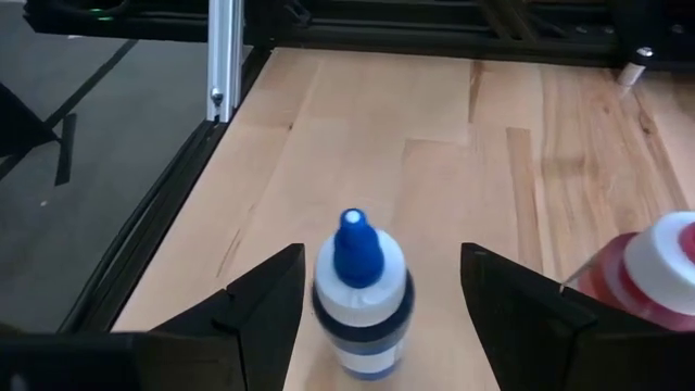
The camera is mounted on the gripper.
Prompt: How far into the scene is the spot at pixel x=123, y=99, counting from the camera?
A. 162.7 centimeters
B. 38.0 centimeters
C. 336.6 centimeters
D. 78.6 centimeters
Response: A. 162.7 centimeters

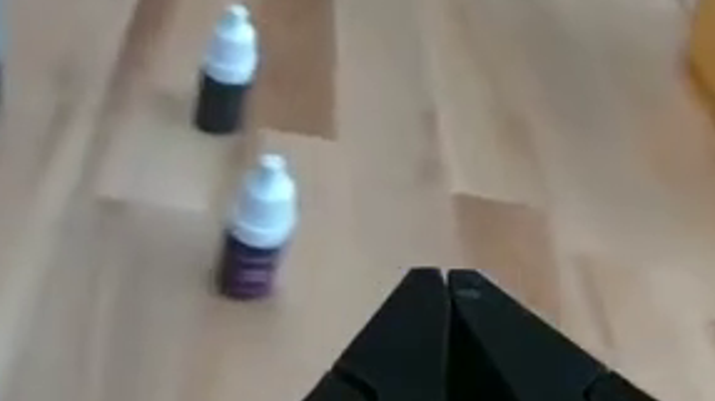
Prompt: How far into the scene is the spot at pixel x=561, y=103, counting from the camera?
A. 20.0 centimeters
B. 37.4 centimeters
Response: B. 37.4 centimeters

